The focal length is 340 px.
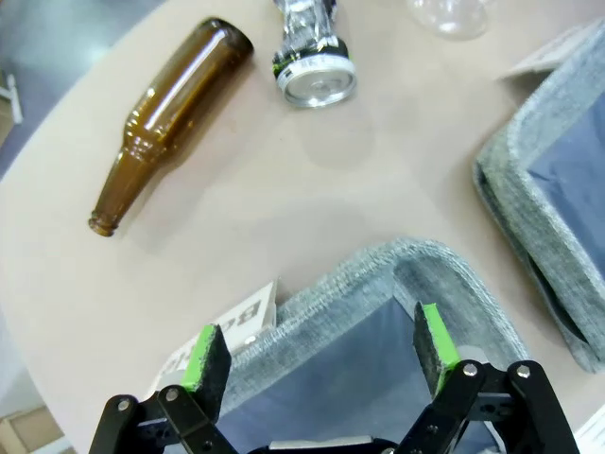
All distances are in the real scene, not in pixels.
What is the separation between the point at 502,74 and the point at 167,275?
1.084 feet

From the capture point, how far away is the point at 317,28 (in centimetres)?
21.4

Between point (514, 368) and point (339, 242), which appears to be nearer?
point (514, 368)

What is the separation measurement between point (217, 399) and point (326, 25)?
0.24 meters

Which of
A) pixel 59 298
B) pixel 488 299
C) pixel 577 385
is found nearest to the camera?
pixel 488 299

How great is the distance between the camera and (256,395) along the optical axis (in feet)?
0.81

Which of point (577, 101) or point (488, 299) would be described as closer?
point (488, 299)

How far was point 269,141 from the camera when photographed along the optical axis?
0.858 feet

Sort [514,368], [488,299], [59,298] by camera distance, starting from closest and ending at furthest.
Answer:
[514,368] < [488,299] < [59,298]

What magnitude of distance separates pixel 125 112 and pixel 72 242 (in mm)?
138

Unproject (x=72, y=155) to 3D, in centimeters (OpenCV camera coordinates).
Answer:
(-23.9, -8.0, 29.5)

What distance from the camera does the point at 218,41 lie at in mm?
225

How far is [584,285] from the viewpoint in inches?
5.59

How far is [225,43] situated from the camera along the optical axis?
227 mm

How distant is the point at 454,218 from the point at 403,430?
0.17 metres

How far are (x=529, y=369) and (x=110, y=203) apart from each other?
0.917ft

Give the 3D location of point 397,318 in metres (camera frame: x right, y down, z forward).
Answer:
(0.067, 0.061, 0.232)

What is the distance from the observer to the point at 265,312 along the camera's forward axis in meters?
0.19

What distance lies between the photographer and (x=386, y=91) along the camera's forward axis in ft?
0.82

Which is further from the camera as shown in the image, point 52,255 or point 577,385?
point 52,255

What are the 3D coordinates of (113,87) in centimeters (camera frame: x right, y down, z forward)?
(-19.3, -14.8, 29.3)

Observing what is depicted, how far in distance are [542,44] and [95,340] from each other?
50.8cm

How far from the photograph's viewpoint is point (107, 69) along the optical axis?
0.30 metres
